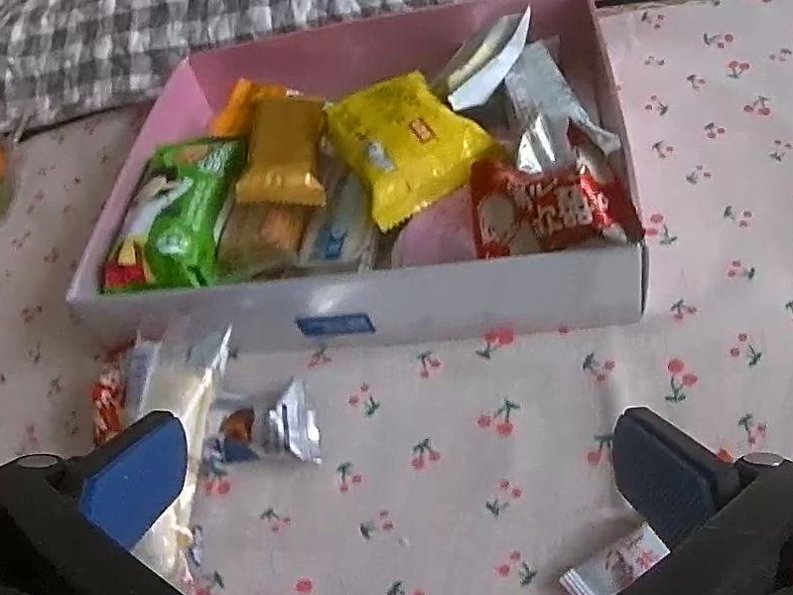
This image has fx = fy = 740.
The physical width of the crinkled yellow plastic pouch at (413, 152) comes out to 5 centimeters.
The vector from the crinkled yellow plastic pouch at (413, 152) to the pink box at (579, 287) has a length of 9 centimeters.
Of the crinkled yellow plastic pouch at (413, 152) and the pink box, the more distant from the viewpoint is the crinkled yellow plastic pouch.
